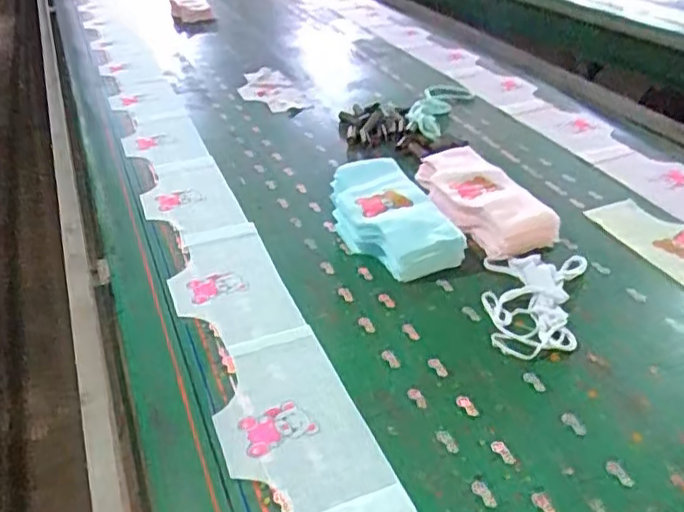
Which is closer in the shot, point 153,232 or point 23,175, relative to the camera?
point 153,232

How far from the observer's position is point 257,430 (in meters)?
0.763

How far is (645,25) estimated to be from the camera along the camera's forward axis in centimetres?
207.6

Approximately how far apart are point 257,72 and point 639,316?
4.204 feet

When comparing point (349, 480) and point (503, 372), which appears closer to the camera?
point (349, 480)

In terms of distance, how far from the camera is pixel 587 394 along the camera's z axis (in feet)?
2.601

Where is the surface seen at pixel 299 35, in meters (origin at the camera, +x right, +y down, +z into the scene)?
(-0.137, -0.711, 2.048)

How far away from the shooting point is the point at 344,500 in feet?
2.247

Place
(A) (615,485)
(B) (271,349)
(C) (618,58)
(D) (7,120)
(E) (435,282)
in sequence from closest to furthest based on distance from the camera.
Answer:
(A) (615,485) → (B) (271,349) → (E) (435,282) → (C) (618,58) → (D) (7,120)

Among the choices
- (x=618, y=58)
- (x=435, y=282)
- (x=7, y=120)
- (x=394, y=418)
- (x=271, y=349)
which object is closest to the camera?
(x=394, y=418)

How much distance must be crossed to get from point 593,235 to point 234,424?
689 mm

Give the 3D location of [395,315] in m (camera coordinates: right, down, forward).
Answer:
(0.079, 0.088, 0.937)

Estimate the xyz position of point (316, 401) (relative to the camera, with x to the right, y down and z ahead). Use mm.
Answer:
(-32, 182, 794)

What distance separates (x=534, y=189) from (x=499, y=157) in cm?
16.5

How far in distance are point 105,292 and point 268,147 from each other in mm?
504

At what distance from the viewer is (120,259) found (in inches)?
43.02

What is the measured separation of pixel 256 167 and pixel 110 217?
0.304 metres

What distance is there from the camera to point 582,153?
135.3 cm

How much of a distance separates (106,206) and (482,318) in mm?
754

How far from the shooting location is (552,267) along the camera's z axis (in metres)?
0.976

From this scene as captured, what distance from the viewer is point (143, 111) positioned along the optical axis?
1.638 m

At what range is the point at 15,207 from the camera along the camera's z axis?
241.1cm

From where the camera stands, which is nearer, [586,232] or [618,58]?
[586,232]
